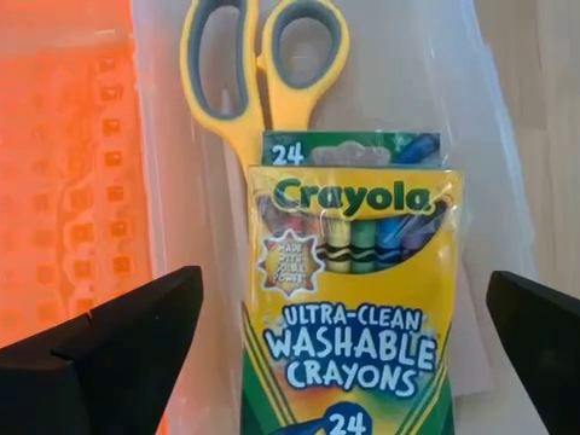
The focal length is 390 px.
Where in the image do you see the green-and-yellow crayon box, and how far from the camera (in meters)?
(351, 296), 0.125 meters

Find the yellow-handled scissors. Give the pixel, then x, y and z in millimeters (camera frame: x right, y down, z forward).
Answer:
(265, 67), at (-11, -66, 172)

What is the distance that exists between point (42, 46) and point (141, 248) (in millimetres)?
118

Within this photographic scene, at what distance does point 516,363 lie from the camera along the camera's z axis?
0.09 meters

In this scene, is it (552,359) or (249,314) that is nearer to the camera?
(552,359)

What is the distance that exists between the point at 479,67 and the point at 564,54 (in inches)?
1.49

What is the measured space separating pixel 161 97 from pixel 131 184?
0.04 m

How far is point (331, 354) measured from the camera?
125 millimetres

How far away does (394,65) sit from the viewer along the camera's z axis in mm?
178

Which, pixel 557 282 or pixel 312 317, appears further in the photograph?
pixel 557 282

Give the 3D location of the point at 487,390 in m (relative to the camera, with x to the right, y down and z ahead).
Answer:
(0.079, 0.069, 0.150)

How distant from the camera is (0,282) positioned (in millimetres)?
192

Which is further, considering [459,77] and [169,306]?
[459,77]

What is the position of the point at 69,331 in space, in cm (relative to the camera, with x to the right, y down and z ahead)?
(-3.8, 2.0, 7.0)

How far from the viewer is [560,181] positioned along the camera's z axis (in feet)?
0.53

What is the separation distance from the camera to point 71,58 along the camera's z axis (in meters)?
0.20

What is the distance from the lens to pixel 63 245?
0.622 feet

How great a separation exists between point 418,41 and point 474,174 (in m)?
0.07

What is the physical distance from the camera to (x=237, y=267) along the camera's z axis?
0.567ft
